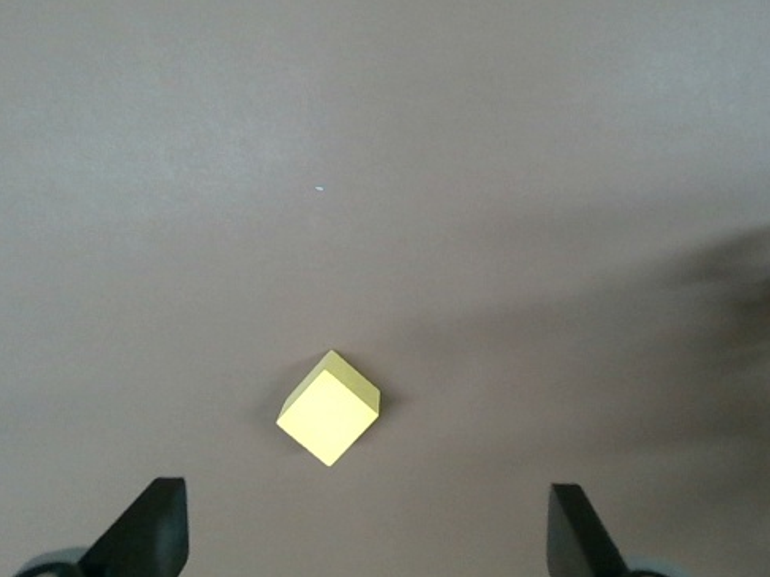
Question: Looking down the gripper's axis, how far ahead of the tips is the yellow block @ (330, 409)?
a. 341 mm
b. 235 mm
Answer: a

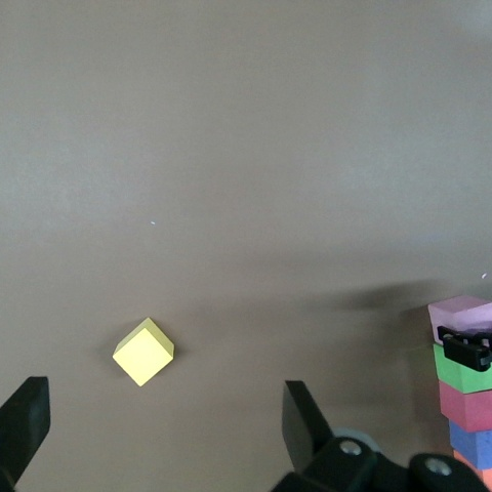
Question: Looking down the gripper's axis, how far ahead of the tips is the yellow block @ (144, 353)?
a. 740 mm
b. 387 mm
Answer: b

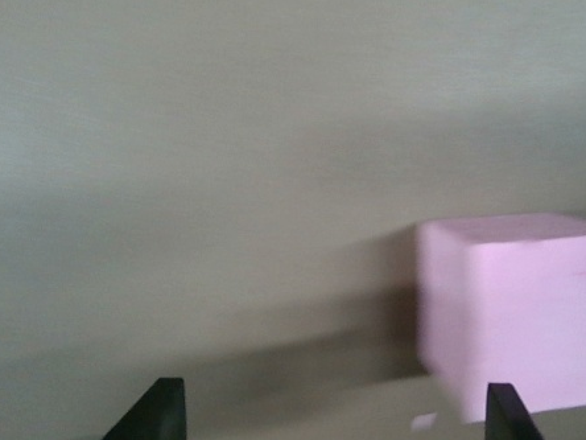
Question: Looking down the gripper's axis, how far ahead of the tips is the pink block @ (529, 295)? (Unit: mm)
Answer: 7 mm

